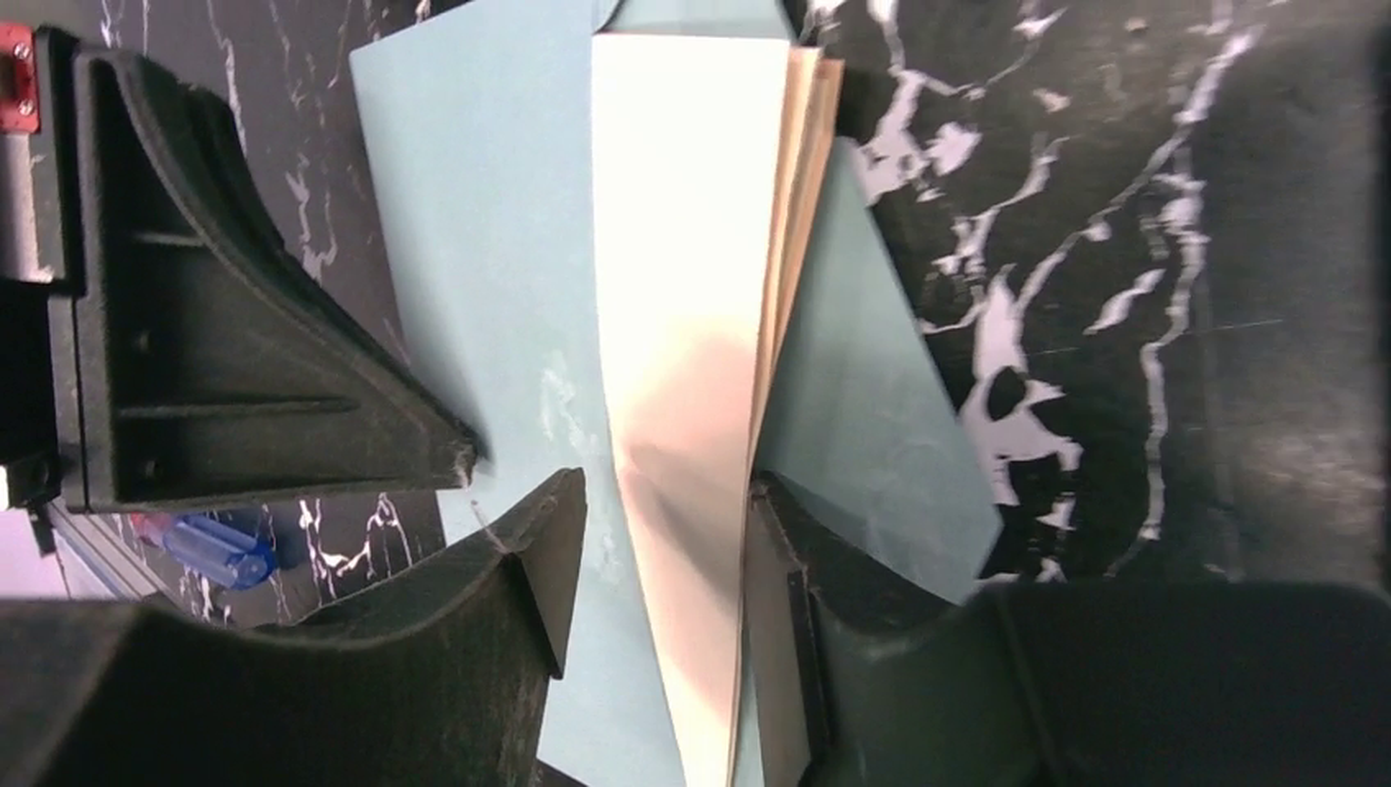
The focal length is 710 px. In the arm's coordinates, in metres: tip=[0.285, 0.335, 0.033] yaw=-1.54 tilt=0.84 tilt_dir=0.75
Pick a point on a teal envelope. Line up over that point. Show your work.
Teal envelope: at (471, 82)
Where the gripper would land: (690, 469)
Error right in the picture ≈ -0.064 m
Error up in the picture ≈ 0.085 m
Picture right, in the arm's axes = (cos(yaw), sin(yaw)) = (cos(-1.54), sin(-1.54)) = (0.031, -1.000)
Picture up, in the arm's axes = (-sin(yaw), cos(yaw)) = (1.000, 0.031)
Move = error right × picture right + error up × picture up = -0.064 × (0.031, -1.000) + 0.085 × (1.000, 0.031) = (0.083, 0.067) m
New position = tip + move = (0.285, 0.335) + (0.083, 0.067) = (0.368, 0.402) m
Distance to move = √(0.083² + 0.067²) = 0.107 m
Lined up to begin with (within 0.02 m)? 0.107 ≥ 0.02, so no
